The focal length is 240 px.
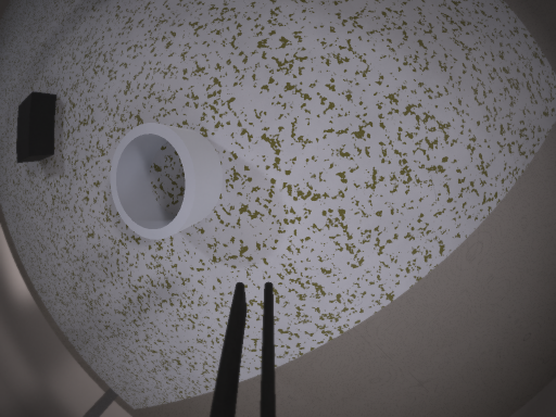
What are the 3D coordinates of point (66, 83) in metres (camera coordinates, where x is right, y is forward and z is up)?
(-0.325, 0.222, 0.193)

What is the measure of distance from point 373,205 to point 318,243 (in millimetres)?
56

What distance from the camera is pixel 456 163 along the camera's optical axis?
0.534ft

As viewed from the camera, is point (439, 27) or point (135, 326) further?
point (135, 326)

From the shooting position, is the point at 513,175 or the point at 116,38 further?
the point at 116,38

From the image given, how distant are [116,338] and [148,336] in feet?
0.319

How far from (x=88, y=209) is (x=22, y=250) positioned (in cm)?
42.6

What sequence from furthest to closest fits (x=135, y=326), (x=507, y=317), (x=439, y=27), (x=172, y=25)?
(x=507, y=317) > (x=135, y=326) > (x=172, y=25) > (x=439, y=27)

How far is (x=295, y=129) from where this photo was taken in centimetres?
18.4

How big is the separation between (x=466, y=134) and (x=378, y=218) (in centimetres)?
11.6

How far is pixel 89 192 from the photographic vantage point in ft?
0.789

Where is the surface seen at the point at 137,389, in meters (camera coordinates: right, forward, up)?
(-0.291, 0.325, -0.374)

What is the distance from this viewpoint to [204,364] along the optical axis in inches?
10.12

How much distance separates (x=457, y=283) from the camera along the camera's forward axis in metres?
1.068

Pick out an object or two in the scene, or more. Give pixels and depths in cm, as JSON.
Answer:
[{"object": "box", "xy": [36, 127], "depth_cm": 20.4}]

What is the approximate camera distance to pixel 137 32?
0.189 meters

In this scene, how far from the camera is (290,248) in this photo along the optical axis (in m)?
0.204

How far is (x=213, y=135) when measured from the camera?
7.75 inches
